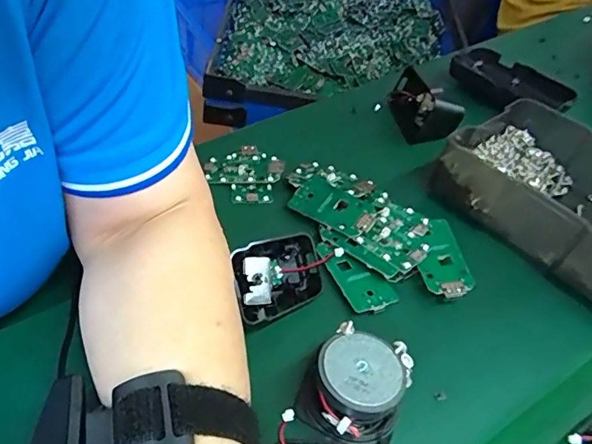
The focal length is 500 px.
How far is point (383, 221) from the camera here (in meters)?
0.37

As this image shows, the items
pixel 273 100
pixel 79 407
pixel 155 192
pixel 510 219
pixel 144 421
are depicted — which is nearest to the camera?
pixel 144 421

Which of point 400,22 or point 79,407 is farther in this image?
point 400,22

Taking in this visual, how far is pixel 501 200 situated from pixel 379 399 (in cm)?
18.3

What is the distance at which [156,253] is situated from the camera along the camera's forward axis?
0.793ft

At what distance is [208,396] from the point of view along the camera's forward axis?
0.667ft

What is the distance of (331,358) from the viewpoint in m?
0.27

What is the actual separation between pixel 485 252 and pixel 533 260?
31 mm

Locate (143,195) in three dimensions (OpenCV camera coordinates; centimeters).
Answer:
(-7.7, -1.4, 24.5)

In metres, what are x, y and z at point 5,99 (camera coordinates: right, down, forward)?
(-0.117, -0.050, 0.186)

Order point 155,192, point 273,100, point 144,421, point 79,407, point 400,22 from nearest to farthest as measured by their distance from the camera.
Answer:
point 144,421, point 79,407, point 155,192, point 273,100, point 400,22

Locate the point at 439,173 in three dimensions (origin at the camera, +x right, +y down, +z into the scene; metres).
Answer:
(0.106, -0.037, 0.398)

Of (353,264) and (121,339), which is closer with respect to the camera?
(121,339)

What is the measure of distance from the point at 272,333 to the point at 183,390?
12.0 cm

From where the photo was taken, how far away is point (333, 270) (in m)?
0.34

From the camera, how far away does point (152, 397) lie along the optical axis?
19.5cm

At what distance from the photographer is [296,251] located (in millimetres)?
330

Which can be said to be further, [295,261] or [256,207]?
[256,207]

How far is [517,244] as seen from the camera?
376 millimetres

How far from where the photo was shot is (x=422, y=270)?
34.6 centimetres

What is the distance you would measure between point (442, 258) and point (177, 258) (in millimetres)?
189

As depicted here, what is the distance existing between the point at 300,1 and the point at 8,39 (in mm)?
1027

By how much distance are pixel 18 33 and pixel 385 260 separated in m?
0.25
